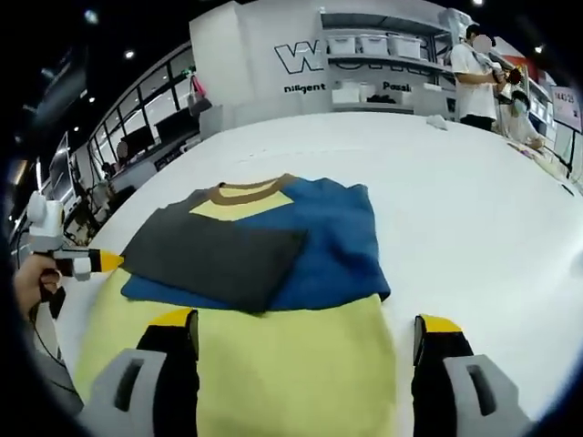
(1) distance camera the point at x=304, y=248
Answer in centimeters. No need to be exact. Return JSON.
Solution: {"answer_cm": 17}
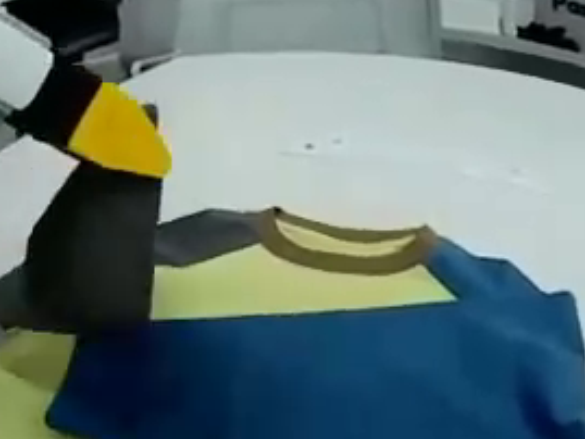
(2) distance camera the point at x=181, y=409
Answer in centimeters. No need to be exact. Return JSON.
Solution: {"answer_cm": 21}
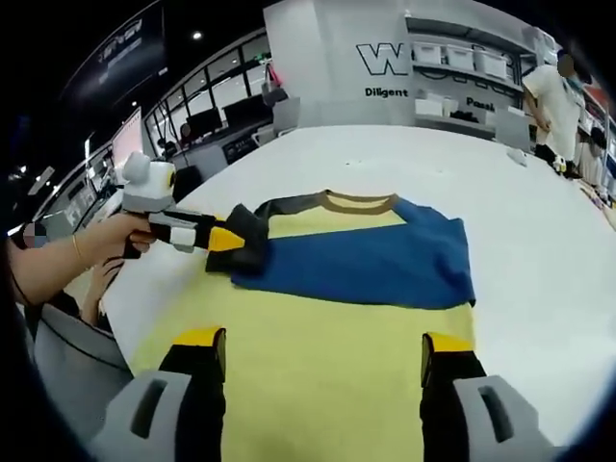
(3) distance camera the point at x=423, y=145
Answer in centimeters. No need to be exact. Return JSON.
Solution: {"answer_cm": 56}
